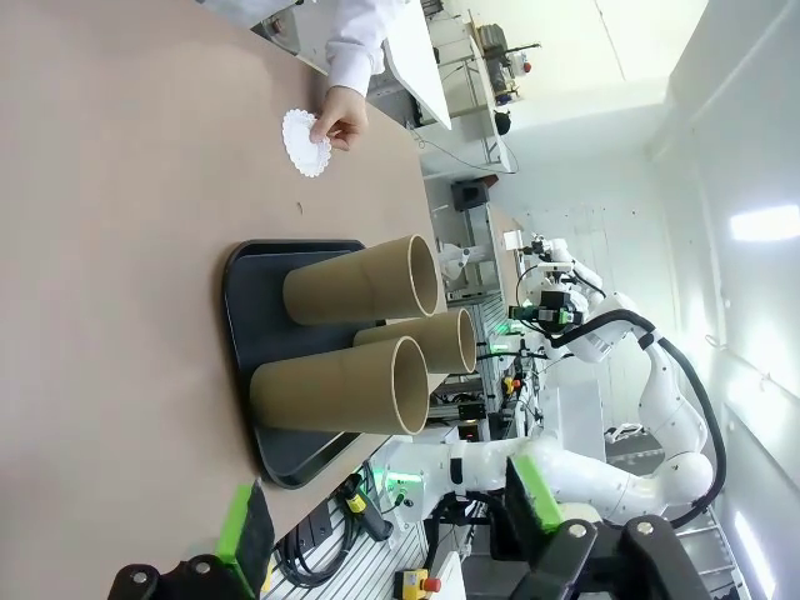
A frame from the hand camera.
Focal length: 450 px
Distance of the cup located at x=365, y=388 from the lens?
It's about 363 mm away.

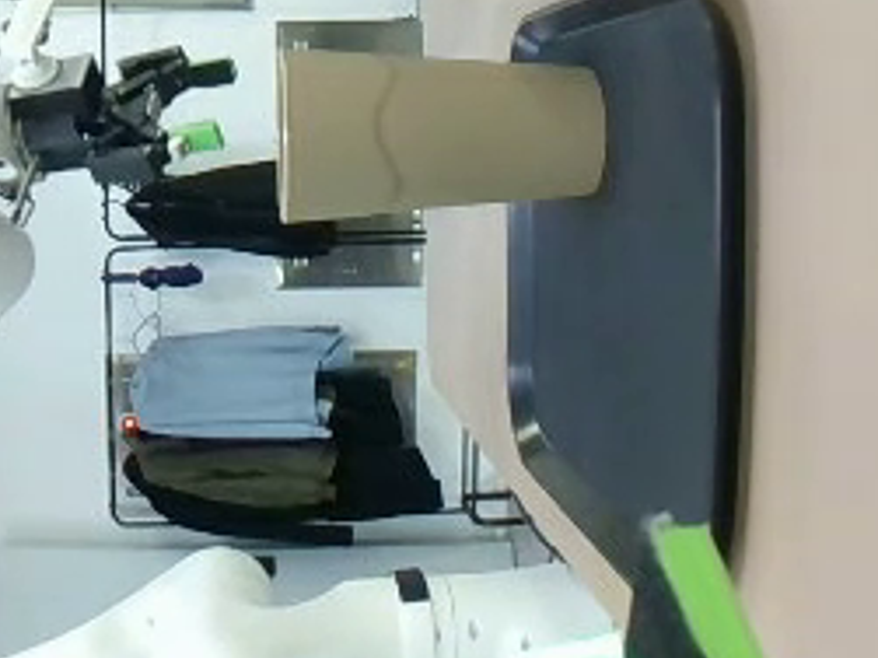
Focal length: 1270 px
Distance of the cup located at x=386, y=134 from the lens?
It's about 583 mm away.

